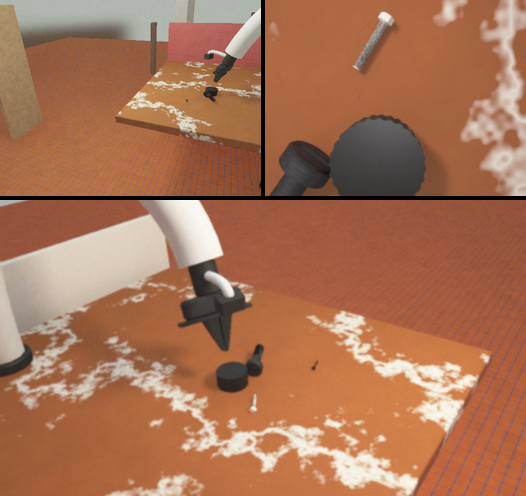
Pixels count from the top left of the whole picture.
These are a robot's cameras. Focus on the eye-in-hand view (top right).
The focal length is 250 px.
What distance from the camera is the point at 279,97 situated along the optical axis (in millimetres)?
151

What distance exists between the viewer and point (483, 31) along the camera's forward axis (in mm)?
152

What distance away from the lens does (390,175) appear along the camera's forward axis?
126 mm

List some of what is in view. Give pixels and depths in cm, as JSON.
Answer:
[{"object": "bolt", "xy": [285, 194], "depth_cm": 12.9}, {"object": "cap", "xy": [377, 162], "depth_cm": 12.6}]

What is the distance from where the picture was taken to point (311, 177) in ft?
0.41

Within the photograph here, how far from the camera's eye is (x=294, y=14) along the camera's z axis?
151 millimetres

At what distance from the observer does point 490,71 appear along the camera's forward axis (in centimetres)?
15.3

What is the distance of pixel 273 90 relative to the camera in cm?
15.1
